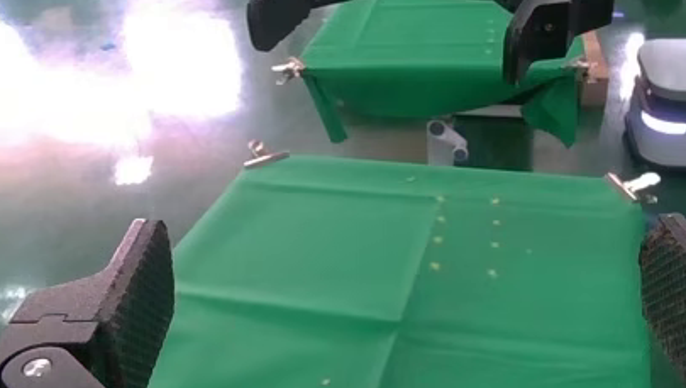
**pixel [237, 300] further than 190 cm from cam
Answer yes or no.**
no

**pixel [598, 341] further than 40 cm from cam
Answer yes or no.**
yes

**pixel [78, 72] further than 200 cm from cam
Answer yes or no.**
yes

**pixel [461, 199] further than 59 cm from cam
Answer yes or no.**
yes

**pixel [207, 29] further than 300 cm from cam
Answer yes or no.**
yes

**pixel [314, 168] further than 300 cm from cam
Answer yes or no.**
no

